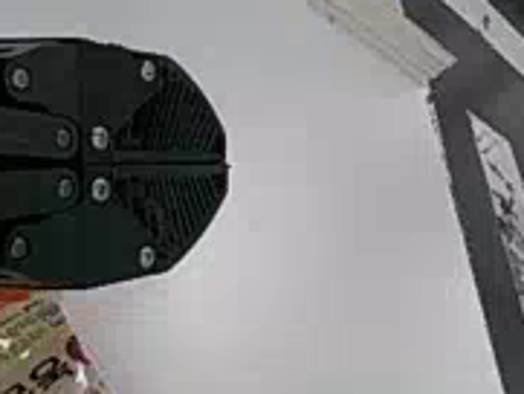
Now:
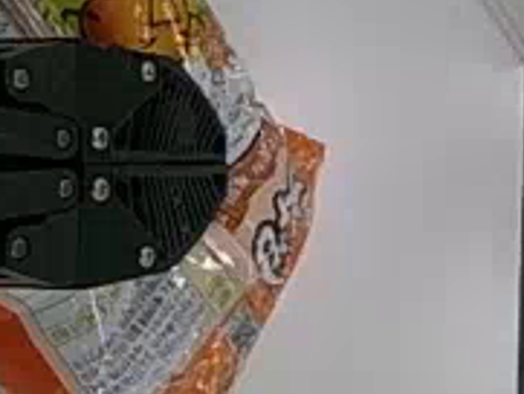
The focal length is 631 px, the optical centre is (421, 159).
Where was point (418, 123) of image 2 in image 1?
[328, 188]
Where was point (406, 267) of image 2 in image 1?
[359, 337]
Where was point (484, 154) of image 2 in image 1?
[406, 189]
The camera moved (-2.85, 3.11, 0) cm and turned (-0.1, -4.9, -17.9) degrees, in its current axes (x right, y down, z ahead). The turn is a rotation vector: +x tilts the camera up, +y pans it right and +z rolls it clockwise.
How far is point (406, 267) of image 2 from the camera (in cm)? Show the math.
In image 1: (359, 337)
Lens distortion: small
With the camera's turn undone = (359, 337) rotated by (0.1, 4.9, 17.9) degrees = (361, 315)
Shift in y = 315 - 267 = 48 px
Pixels from centre = 315 - 159 = 156 px
Depth = (focal length * move down - pixels from centre * move ahead) / shift = (631 * 3.11 - 156 * 0) / 48 = (1962.41 - 0) / 48 = 1962.41 / 48 = 40.9 cm
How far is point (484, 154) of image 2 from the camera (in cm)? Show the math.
In image 1: (406, 189)
Lens distortion: small
With the camera's turn undone = (406, 189) rotated by (0.1, 4.9, 17.9) degrees = (451, 190)
Shift in y = 190 - 154 = 36 px
Pixels from centre = 190 - 159 = 31 px
Depth = (focal length * move down - pixels from centre * move ahead) / shift = (631 * 3.11 - 31 * 0) / 36 = (1962.41 - 0) / 36 = 1962.41 / 36 = 54.5 cm
